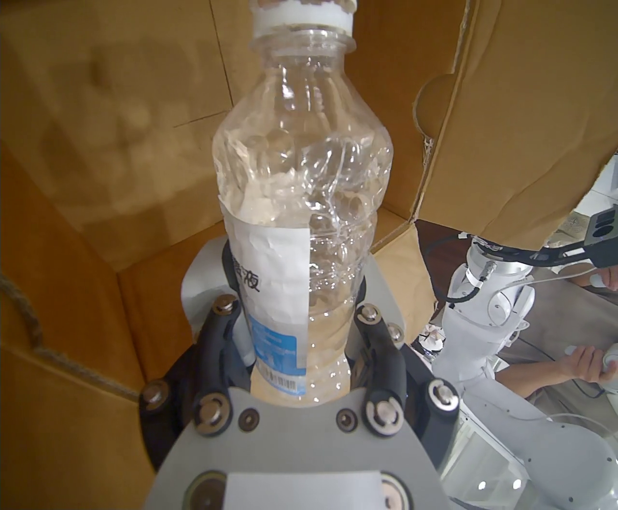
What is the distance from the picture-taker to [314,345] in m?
0.100

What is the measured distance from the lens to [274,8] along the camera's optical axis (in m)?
0.061

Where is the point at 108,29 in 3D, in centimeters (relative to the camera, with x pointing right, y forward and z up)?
(-13.4, 14.0, 15.8)

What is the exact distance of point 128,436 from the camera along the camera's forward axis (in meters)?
0.121

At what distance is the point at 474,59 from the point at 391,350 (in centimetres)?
21.4

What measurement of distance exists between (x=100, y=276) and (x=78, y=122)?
0.121 metres

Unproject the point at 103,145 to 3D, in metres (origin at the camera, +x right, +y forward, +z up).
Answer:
(-0.158, 0.174, 0.090)

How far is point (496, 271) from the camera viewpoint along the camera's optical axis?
30.0cm

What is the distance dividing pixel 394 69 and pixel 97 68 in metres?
0.234

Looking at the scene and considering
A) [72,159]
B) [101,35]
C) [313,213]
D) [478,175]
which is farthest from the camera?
[478,175]

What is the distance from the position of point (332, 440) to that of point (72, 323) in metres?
0.149

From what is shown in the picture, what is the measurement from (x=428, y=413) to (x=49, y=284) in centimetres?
18.7

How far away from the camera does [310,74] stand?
6.8cm

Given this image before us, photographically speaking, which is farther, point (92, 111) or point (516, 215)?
point (516, 215)

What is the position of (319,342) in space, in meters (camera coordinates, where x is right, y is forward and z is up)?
(0.008, 0.100, -0.037)

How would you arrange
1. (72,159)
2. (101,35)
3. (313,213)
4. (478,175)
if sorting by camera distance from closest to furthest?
(313,213), (101,35), (72,159), (478,175)

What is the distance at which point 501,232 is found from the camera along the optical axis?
0.718 ft

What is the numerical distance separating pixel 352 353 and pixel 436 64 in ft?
0.720

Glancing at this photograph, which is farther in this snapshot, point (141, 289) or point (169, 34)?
point (141, 289)

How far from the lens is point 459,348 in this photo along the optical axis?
1.472 feet

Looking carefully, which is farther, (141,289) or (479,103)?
(141,289)

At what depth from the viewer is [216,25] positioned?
17.9cm

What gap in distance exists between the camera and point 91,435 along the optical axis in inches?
3.87
